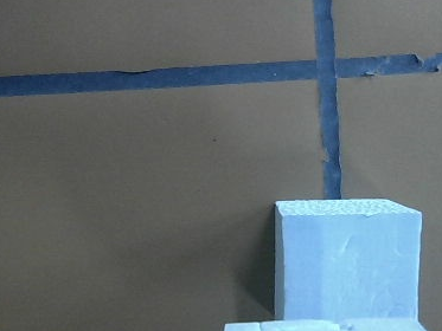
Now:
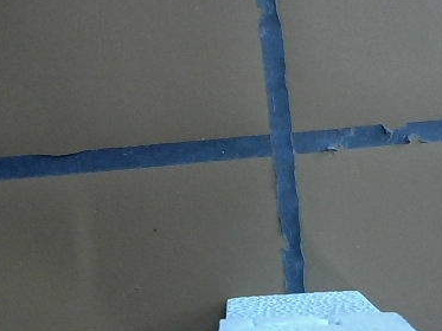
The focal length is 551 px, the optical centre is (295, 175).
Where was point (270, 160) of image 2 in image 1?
[316, 82]
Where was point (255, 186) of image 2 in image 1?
[302, 105]
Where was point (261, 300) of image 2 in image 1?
[304, 204]
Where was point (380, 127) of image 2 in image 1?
[413, 56]
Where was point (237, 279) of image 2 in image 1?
[283, 185]
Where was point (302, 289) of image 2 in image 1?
[339, 195]
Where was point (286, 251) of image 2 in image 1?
[326, 162]
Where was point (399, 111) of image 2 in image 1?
[430, 43]
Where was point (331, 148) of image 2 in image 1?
[369, 73]
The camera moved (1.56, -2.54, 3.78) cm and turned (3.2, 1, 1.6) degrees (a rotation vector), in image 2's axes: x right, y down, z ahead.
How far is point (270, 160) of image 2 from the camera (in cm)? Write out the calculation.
Same point in image 1: (316, 82)
Lens distortion: small
Without the rotation = (316, 82) rotated by (-3.2, -1, -1.6) degrees = (304, 113)
Disparity in y = 113 - 160 = -47 px
Pixels from centre = 113 - 175 = -62 px
Depth = (focal length × move down - pixels from centre × move ahead) / disparity = (551 × (-2.54) - (-62) × 3.78) / (-47) = (-1399.54 - (-234.36)) / (-47) = -1165.18 / (-47) = 24.8 cm
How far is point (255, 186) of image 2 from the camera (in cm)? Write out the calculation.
Same point in image 1: (302, 105)
Lens distortion: small
Without the rotation = (302, 105) rotated by (-3.2, -1, -1.6) degrees = (291, 136)
Disparity in y = 136 - 186 = -50 px
Pixels from centre = 136 - 175 = -39 px
Depth = (focal length × move down - pixels from centre × move ahead) / disparity = (551 × (-2.54) - (-39) × 3.78) / (-50) = (-1399.54 - (-147.42)) / (-50) = -1252.12 / (-50) = 25.0 cm
